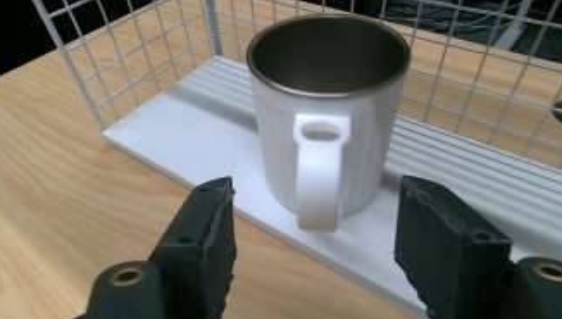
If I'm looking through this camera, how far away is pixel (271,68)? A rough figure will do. Roughly 23 centimetres.
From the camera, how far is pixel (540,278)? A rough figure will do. Approximately 6 centimetres.
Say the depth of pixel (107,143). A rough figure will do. Roughly 34 centimetres.
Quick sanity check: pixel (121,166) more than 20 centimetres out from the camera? yep
